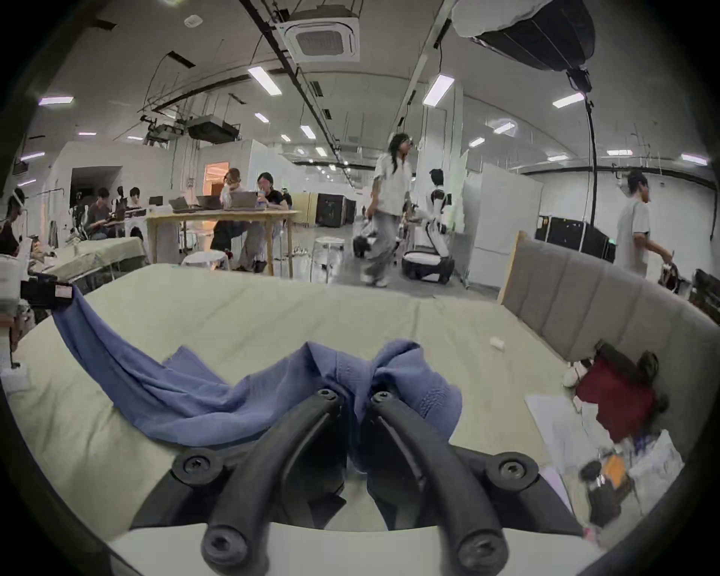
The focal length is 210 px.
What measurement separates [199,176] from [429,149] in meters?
7.482

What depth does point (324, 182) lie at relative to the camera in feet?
24.934

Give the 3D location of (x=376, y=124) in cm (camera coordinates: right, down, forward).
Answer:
(64.6, -643.2, 679.4)

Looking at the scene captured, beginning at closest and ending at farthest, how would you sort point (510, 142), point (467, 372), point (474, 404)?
point (474, 404) → point (467, 372) → point (510, 142)

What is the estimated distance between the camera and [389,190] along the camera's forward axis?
203.1cm

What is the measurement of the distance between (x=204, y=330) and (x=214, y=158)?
26.389 ft

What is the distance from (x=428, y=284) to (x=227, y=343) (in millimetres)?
2569

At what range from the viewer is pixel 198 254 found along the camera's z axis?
127.7cm

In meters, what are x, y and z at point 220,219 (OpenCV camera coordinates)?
(-1.234, -0.606, 1.561)

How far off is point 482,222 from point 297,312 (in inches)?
110.91

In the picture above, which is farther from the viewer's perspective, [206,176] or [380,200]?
[206,176]

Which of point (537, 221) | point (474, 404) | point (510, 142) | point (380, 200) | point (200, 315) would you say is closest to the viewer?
point (474, 404)

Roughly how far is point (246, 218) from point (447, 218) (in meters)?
2.672

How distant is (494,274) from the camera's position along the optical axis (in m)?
2.696

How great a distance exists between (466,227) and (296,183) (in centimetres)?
742.9

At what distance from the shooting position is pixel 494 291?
2774 millimetres

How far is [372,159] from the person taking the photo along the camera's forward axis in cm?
763.9

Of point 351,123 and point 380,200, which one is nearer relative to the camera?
point 380,200

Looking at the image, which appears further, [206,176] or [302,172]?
[302,172]

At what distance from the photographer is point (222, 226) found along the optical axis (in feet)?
7.132

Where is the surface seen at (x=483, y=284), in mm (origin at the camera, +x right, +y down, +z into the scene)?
(1786, -56, 2779)

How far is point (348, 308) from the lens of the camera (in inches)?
28.39

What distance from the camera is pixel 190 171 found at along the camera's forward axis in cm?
498.7
